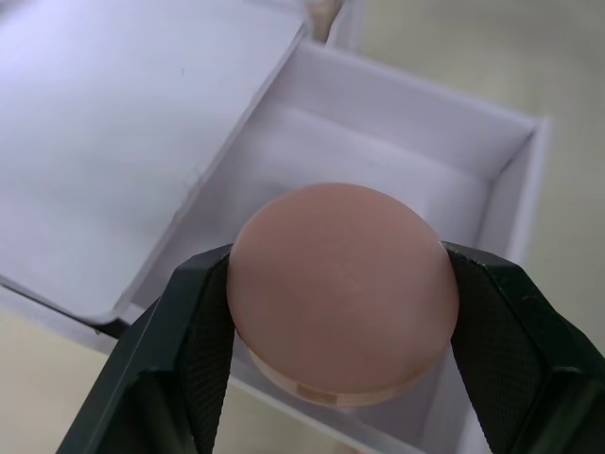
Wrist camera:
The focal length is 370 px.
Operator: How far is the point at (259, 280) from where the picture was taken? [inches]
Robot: 3.2
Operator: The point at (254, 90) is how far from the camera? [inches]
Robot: 5.7
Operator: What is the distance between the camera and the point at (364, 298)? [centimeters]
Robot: 7.9
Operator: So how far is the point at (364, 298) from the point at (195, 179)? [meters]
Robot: 0.072
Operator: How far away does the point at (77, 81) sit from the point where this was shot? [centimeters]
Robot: 14.8
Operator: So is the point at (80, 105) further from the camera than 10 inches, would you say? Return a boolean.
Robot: false
